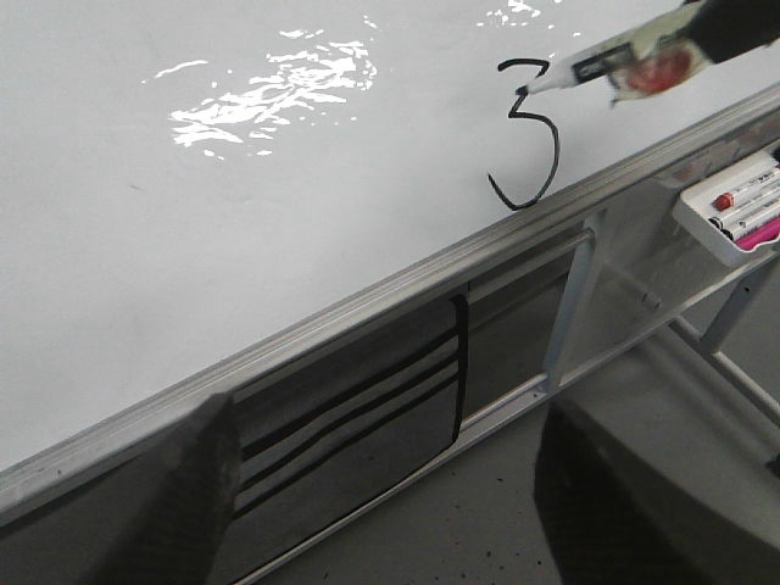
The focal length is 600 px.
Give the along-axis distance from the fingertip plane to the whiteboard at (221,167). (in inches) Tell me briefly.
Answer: 8.4 inches in the pointing direction.
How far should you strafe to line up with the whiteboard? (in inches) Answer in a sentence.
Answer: It's 3.3 inches to the left.
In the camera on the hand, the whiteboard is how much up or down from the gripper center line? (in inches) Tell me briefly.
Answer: 0.4 inches up in the wrist view.
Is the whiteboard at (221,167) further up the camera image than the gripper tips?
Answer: Yes.
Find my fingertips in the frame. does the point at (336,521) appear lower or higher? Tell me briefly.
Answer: The point at (336,521) is lower in the frame.
